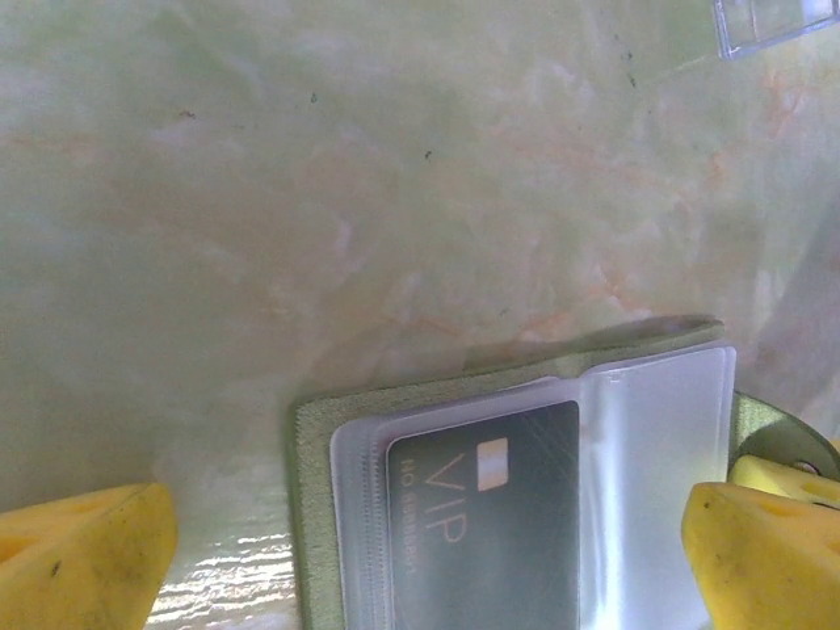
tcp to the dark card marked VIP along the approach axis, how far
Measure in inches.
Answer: approximately 0.6 inches
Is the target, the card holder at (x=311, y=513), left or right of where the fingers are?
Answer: left
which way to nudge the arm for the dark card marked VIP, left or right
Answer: right
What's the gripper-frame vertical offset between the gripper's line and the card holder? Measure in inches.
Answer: 0.7 inches down
